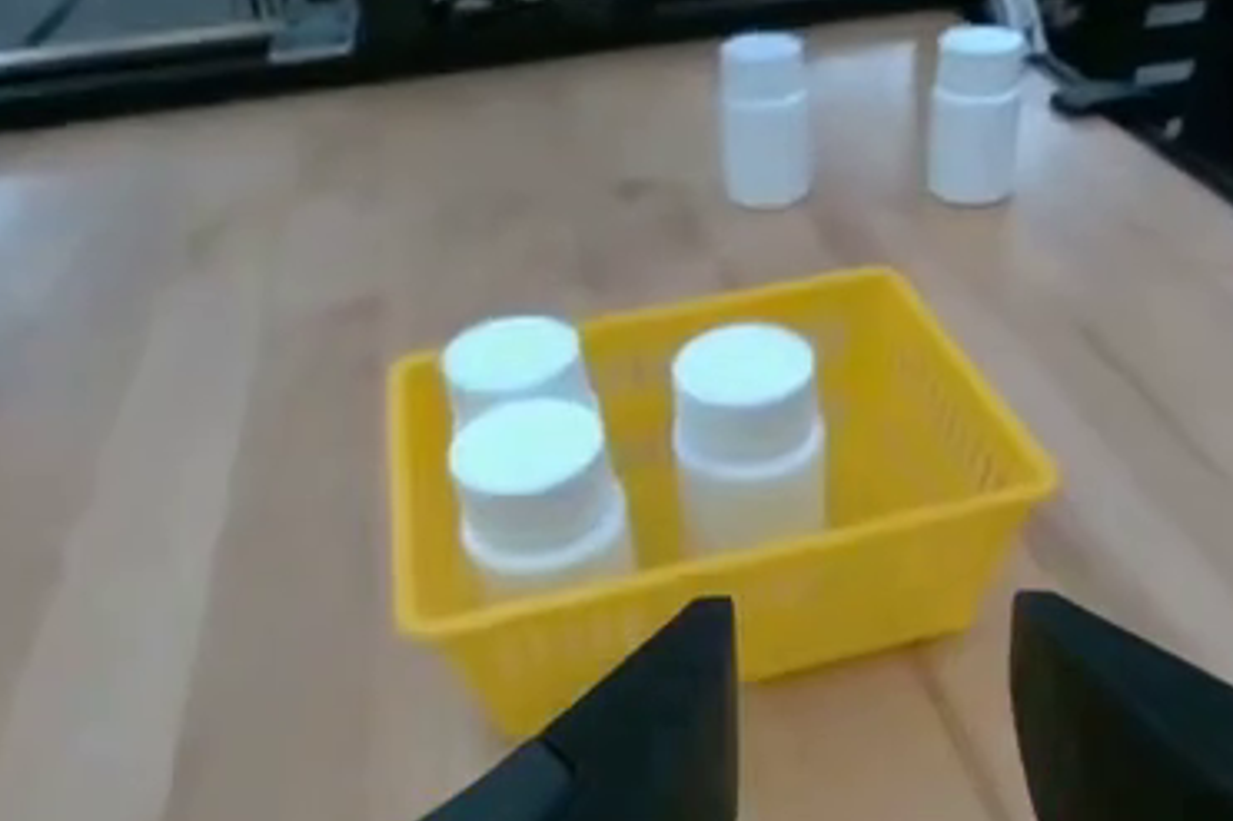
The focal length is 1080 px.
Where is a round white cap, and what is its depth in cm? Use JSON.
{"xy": [746, 363], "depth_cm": 26.1}
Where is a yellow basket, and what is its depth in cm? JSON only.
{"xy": [842, 593], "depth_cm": 25.2}
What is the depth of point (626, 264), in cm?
45.4
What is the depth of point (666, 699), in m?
0.081
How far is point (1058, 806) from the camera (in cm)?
9.2
